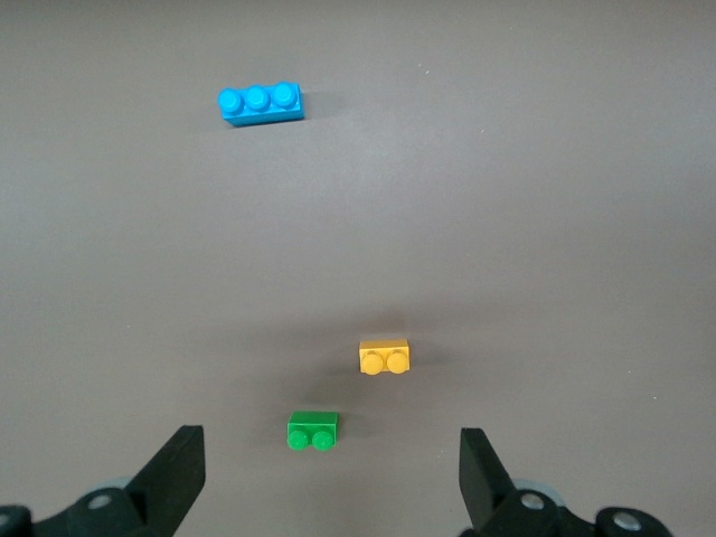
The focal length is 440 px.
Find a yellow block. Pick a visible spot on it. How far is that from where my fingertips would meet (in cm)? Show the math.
Where the fingertips would meet: pixel (334, 437), depth ~ 16.4 cm
Yellow block: pixel (388, 355), depth ~ 55.7 cm
Forward = object depth - fingertip depth = 55.7 - 16.4 = 39.3 cm
Right of the fingertips ~ 4.5 cm
Down from the fingertips ~ 4.3 cm
Distance = sqrt(forward**2 + right**2 + down**2) = sqrt(39.3**2 + 4.5**2 + 4.3**2) = 39.8 cm
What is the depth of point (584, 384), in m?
0.589
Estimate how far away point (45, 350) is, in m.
0.588
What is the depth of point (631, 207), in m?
0.555
